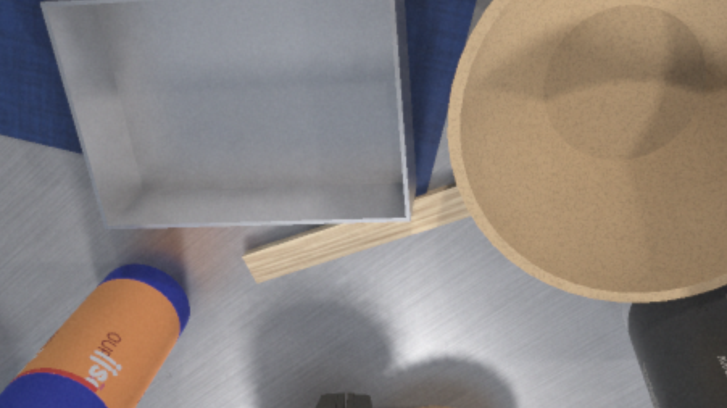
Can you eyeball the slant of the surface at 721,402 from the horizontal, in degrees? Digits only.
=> 90
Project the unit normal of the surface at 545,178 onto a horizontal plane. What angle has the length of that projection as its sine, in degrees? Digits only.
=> 50
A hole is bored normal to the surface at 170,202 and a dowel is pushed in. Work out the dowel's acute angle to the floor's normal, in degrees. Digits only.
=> 90
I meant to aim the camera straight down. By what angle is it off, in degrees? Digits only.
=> 26
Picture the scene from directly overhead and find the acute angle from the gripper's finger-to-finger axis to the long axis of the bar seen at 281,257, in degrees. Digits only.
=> 23
